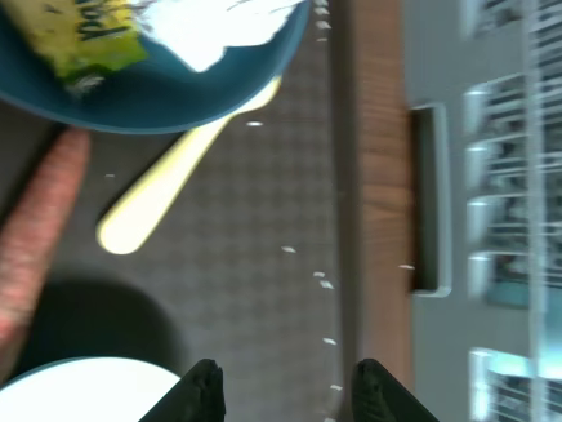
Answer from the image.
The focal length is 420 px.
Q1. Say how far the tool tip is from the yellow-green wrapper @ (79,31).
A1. 18.4 centimetres

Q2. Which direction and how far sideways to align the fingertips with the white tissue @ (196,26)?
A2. 4.2 centimetres left

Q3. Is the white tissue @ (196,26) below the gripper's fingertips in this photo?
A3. No

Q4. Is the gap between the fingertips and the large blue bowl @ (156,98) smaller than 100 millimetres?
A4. No

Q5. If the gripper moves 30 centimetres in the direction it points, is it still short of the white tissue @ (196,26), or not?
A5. No

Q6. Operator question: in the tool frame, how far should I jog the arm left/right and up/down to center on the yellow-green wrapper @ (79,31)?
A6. 9.4 centimetres left, 7.1 centimetres up

